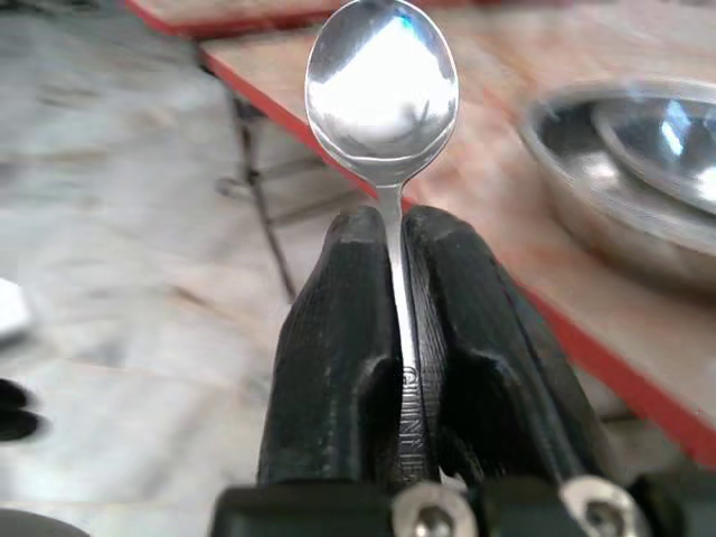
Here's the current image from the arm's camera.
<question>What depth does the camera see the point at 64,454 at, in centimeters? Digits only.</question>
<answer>93.3</answer>
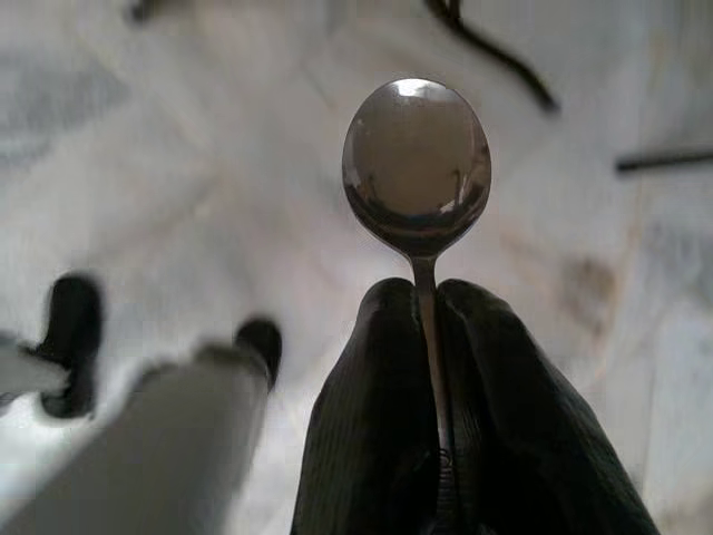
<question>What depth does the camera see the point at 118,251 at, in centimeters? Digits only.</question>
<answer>63.7</answer>
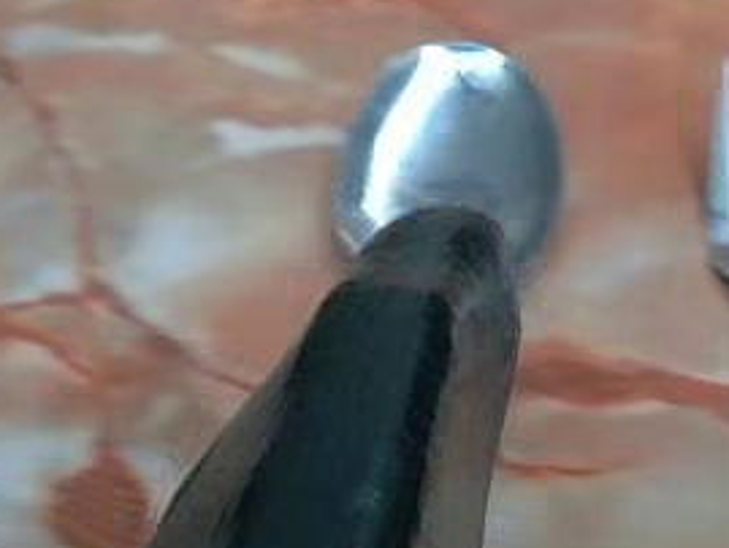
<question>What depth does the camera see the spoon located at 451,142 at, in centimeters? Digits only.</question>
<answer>19.1</answer>
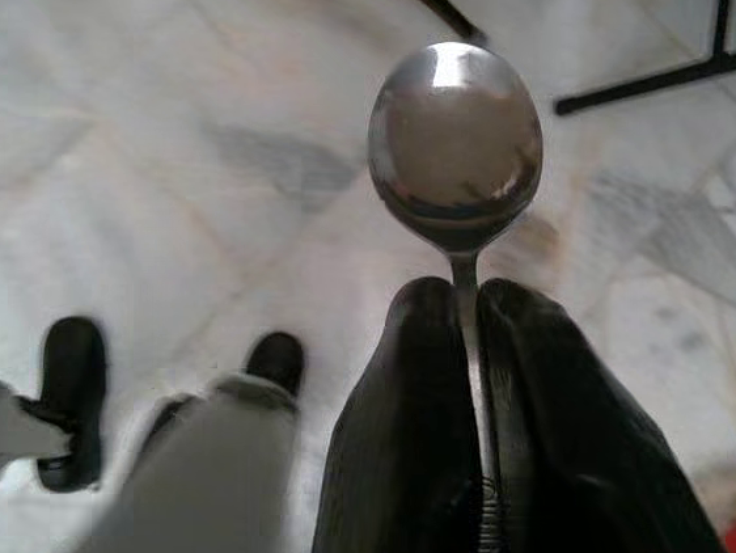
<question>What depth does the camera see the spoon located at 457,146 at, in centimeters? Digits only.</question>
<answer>10.8</answer>
